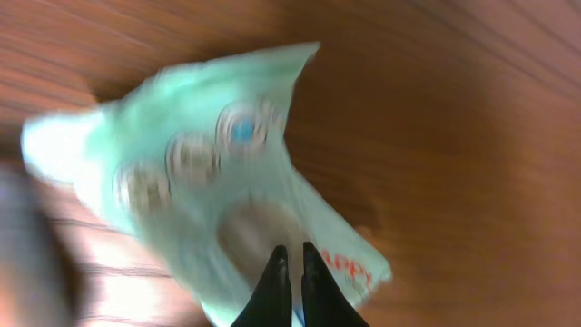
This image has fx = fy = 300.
The spot at column 334, row 104 nearer to the lens than the spot at column 516, row 166? (yes/no) -> yes
Next: the spot at column 382, row 251 or the spot at column 579, row 168, which is closer to the camera? -> the spot at column 382, row 251
Estimate depth: the spot at column 37, row 41. -> about 9.9 centimeters
Could you tell me how far apart the spot at column 37, row 41 and the spot at column 418, row 50 really are? -> about 15.6 centimeters
